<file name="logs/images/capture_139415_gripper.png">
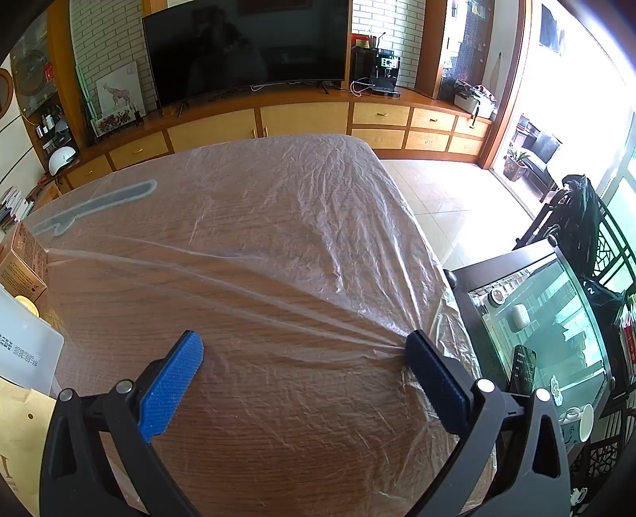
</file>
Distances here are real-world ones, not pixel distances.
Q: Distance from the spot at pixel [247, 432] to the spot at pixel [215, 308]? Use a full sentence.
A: Going straight from the spot at pixel [215, 308] to the spot at pixel [247, 432] covers 2.6 inches.
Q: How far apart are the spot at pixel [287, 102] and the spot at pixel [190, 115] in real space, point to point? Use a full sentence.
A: From the spot at pixel [287, 102] to the spot at pixel [190, 115] it is 23.3 inches.
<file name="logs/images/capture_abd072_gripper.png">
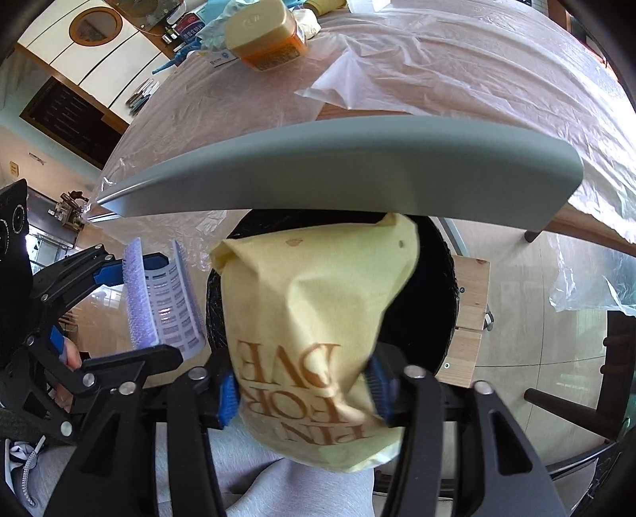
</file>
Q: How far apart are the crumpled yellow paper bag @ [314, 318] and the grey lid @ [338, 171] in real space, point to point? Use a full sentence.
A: The grey lid @ [338, 171] lies at a distance from the crumpled yellow paper bag @ [314, 318] of about 1.9 inches.
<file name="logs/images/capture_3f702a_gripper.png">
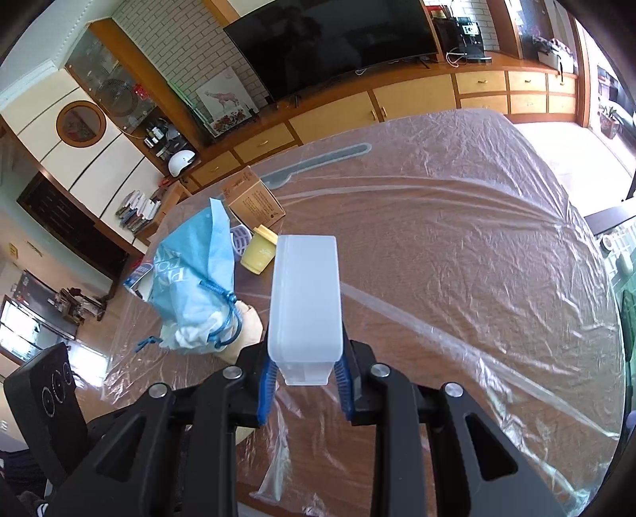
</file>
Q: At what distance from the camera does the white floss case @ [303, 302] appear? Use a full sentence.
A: Relative to the camera, the white floss case @ [303, 302] sits at a depth of 3.3 inches.
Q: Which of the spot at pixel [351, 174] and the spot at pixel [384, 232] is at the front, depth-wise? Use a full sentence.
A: In this photo, of the spot at pixel [351, 174] and the spot at pixel [384, 232], the one closer to the camera is the spot at pixel [384, 232].
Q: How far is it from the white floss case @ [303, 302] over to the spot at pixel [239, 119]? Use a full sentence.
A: The distance separating the white floss case @ [303, 302] and the spot at pixel [239, 119] is roughly 79.3 inches.
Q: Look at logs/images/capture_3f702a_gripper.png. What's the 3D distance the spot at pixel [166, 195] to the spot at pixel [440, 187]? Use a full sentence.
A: The spot at pixel [440, 187] lies at a distance from the spot at pixel [166, 195] of about 81.3 inches.
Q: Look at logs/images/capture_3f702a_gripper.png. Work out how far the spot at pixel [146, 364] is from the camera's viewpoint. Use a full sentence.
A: Relative to the camera, the spot at pixel [146, 364] sits at a depth of 10.1 inches.
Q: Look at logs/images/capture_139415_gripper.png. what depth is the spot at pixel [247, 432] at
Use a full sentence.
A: The spot at pixel [247, 432] lies at roughly 3.5 inches from the camera.
